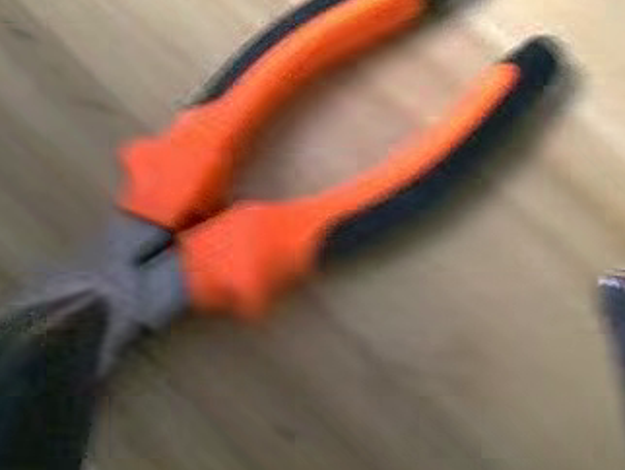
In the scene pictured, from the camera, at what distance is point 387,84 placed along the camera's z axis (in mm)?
181

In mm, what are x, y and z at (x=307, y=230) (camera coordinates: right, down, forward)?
(-1, -1, 153)

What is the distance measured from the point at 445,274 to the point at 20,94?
0.342 ft

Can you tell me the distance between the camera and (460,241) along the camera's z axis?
168 mm

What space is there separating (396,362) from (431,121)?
57mm

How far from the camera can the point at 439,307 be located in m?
0.163

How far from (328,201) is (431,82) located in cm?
4.6

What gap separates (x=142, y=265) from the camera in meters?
0.150

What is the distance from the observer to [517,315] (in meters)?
0.165

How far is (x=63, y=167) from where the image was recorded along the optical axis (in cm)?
16.7

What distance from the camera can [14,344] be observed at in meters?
0.075

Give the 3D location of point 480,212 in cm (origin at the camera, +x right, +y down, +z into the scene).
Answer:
(3.7, -0.5, 17.1)

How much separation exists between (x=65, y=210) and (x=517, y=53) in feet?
0.358

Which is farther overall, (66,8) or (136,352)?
(66,8)

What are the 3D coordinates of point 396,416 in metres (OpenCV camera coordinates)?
(0.017, 0.037, 0.155)

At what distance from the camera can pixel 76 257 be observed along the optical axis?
156 mm

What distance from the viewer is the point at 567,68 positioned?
0.188m

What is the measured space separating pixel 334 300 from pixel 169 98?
0.060 metres

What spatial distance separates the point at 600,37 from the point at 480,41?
0.031 meters
